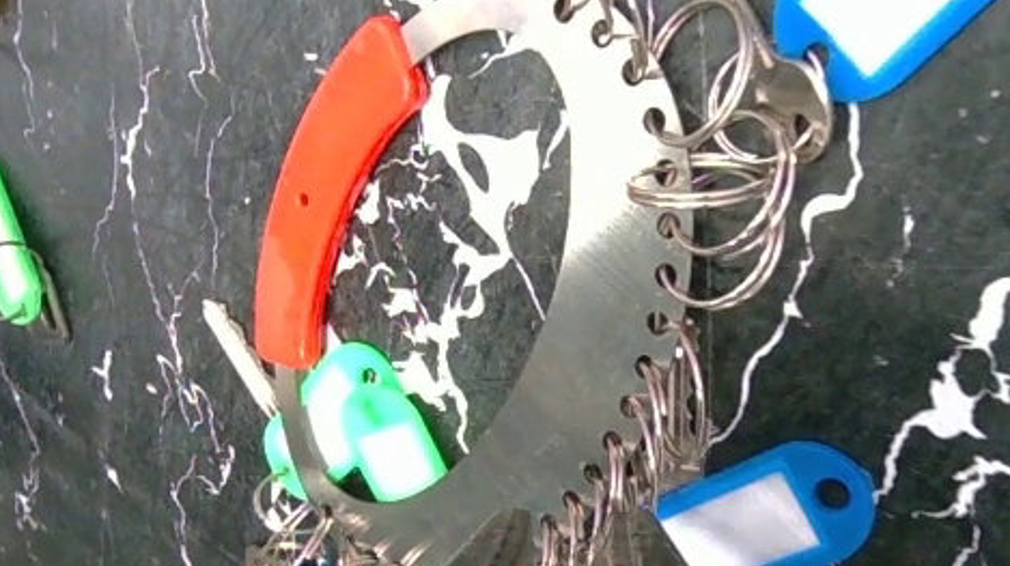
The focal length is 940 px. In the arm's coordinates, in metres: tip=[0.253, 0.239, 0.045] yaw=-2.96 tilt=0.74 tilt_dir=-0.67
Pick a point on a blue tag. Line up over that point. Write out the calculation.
Blue tag: at (763, 524)
Where the gripper would land: (648, 468)
Offset right in the picture ~ 0.022 m
Offset up in the picture ~ -0.005 m
Picture right, in the arm's axes = (cos(yaw), sin(yaw)) = (cos(-2.96), sin(-2.96)) = (-0.984, -0.181)
Picture up, in the arm's axes = (-sin(yaw), cos(yaw)) = (0.181, -0.984)
Move = offset right * picture right + offset up * picture up = 0.022 * (-0.984, -0.181) + (-0.005) * (0.181, -0.984) = (-0.023, 0.001) m
Target = tip + move = (0.253, 0.239) + (-0.023, 0.001) = (0.230, 0.240) m
Length of the move = sqrt((-0.023)**2 + 0.001**2) = 0.023 m
Lined up before moving (within 0.02 m)? 0.023 >= 0.02, so no
